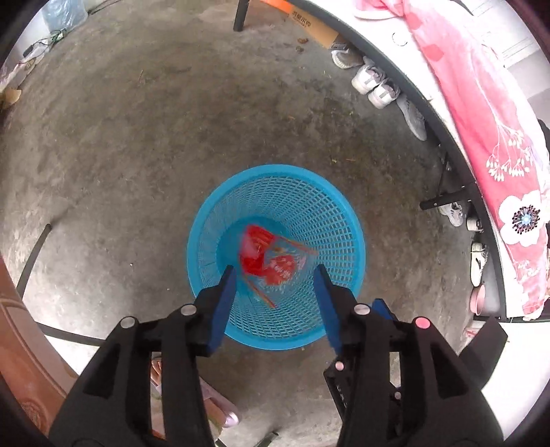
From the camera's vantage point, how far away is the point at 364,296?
555 mm

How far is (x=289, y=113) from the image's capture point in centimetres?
57.6

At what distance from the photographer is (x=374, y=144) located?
0.664 m

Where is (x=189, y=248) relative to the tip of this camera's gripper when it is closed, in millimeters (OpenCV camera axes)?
(-106, 2, 112)

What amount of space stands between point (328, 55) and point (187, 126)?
27.56 inches

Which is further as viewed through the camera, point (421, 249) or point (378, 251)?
point (421, 249)

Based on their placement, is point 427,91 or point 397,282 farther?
point 397,282

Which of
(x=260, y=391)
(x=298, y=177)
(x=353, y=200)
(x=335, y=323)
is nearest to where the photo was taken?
(x=335, y=323)

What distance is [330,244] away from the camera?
1.205 feet

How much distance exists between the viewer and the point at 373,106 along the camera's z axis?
0.712 metres

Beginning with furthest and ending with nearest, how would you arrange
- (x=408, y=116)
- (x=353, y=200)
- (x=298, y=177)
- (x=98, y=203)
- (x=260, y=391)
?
1. (x=408, y=116)
2. (x=353, y=200)
3. (x=260, y=391)
4. (x=98, y=203)
5. (x=298, y=177)

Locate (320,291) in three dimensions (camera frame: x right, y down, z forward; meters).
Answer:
(0.023, 0.038, 0.105)

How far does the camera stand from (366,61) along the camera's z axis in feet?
2.235

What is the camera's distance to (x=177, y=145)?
46.2 centimetres

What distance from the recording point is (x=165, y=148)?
451mm

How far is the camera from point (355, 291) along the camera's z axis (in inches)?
11.75

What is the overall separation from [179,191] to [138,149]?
0.168m

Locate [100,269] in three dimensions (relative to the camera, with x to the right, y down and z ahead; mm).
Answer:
(-416, 119, 358)

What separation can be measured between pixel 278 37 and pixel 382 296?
3.471 feet

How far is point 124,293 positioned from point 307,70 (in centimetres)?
90.0

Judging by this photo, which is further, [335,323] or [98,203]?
[98,203]

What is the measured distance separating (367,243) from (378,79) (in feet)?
2.062

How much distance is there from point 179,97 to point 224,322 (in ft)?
2.002

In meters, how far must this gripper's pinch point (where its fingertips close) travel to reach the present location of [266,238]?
0.304

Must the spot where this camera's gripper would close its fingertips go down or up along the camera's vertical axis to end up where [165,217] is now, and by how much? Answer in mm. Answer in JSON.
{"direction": "up", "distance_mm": 38}

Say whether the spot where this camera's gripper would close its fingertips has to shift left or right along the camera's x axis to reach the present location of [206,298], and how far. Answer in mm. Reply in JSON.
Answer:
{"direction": "left", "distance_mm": 33}

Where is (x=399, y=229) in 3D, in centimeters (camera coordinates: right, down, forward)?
(42.2, 3.7, 63.7)
